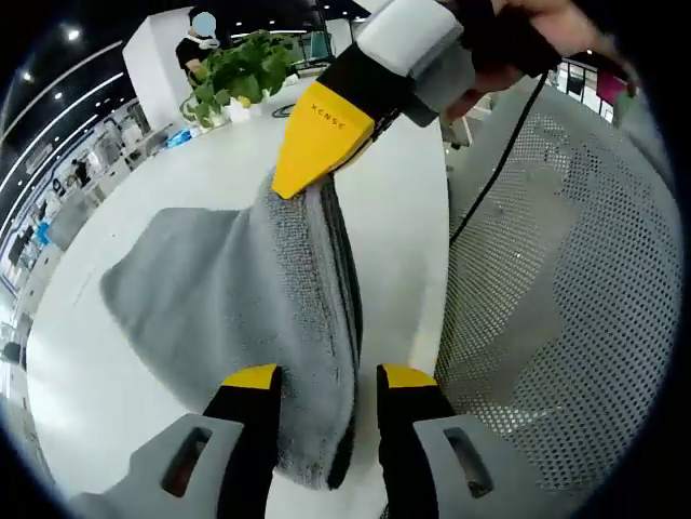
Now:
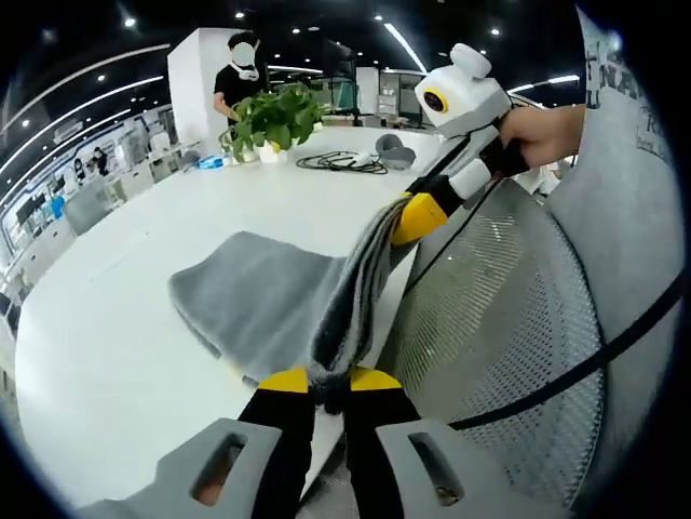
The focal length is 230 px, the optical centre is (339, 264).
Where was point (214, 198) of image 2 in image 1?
[180, 173]
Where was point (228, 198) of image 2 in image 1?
[195, 169]
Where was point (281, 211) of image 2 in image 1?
[256, 168]
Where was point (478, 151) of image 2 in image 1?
moved
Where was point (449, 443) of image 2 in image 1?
on the gripper
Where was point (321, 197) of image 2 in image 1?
hidden
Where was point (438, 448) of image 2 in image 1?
on the gripper
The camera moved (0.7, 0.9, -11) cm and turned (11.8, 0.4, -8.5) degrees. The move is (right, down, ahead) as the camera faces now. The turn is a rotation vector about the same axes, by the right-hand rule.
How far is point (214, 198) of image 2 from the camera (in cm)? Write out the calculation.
Same point in image 1: (180, 173)
Lens distortion: too large to triangulate
Depth by eye ≈ 56.2 cm
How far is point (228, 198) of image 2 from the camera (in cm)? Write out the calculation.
Same point in image 1: (195, 169)
Lens distortion: too large to triangulate
Depth by eye ≈ 55.1 cm
